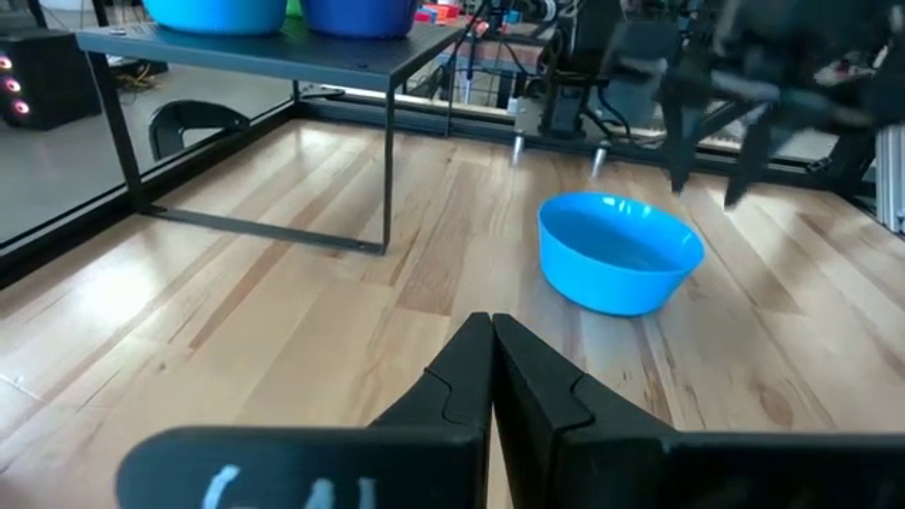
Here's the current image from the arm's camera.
[request] Ignore everything else; how wide is the blue bowl at x=620, y=252?
[reply] It's about 100 mm across.
[request] Tell me how far into the scene the blue bowl at x=620, y=252 sits, measured from the camera.
[reply] About 376 mm from the camera.
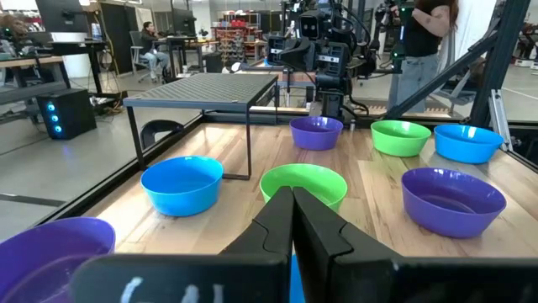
[request] Tell me how far into the scene the blue bowl at x=181, y=180 sits, measured from the camera.
[reply] About 454 mm from the camera.
